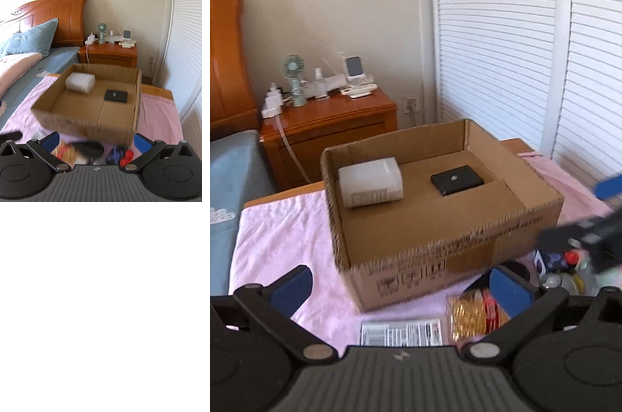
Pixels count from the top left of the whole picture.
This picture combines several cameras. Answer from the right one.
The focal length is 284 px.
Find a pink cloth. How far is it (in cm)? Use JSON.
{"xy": [275, 235], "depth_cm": 37.9}
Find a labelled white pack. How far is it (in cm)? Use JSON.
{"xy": [401, 333], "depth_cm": 25.1}
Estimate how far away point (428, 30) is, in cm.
113.8
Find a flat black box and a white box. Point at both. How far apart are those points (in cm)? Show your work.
Flat black box: at (457, 180), depth: about 40.7 cm
White box: at (371, 182), depth: about 37.2 cm
Gap across the image: about 12.1 cm
Depth gap = 40.7 - 37.2 = 3.5 cm
Distance = sqrt(gap across the image^2 + depth gap^2) = sqrt(12.1^2 + 3.5^2) = 12.6 cm
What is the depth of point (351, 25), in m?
1.044
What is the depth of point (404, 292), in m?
0.274
